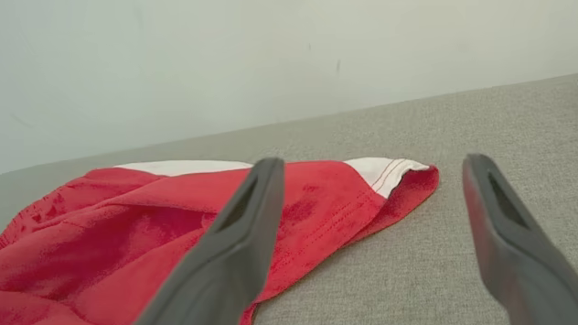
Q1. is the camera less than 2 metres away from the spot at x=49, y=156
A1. yes

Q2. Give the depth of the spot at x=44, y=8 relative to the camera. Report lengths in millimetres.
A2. 759 millimetres

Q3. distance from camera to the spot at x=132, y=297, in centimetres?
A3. 28.2 centimetres

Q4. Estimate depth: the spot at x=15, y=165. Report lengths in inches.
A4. 37.2 inches

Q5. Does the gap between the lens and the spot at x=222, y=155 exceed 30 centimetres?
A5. yes

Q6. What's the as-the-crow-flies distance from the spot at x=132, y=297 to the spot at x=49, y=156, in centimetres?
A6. 71.3 centimetres

